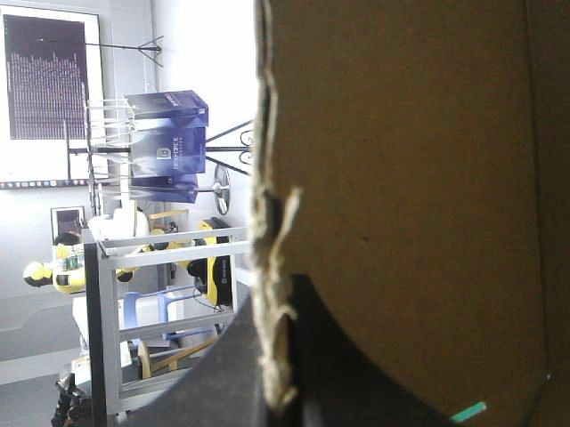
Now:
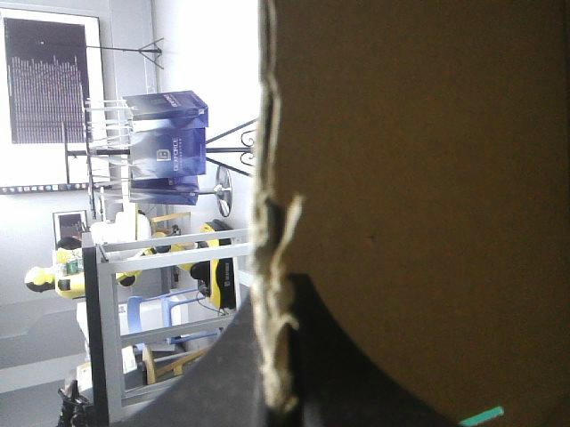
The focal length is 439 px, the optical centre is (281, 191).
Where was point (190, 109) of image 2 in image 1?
[190, 109]
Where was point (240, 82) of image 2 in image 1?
[239, 82]
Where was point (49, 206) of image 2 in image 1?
[47, 202]
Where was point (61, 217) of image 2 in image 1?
[58, 213]
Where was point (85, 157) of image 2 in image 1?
[85, 155]
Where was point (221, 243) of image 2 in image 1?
[218, 241]
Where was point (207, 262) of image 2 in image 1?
[205, 260]
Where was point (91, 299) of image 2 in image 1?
[91, 294]
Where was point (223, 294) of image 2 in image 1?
[220, 291]
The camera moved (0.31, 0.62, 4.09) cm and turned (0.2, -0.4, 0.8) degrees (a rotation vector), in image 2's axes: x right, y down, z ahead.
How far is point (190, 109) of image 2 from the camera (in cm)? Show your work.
Match in image 1: (190, 109)
Lens distortion: small
With the camera's turn undone = (190, 109) rotated by (-0.2, 0.4, -0.8) degrees = (192, 112)
Disparity in y = 112 - 109 = 3 px, too small to triangulate
Depth by eye: about 217.0 cm
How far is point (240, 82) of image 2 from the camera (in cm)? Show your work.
Match in image 1: (239, 82)
Lens distortion: small
With the camera's turn undone = (239, 82) rotated by (-0.2, 0.4, -0.8) degrees = (241, 84)
Disparity in y = 84 - 82 = 2 px, too small to triangulate
Depth by eye: about 306.6 cm
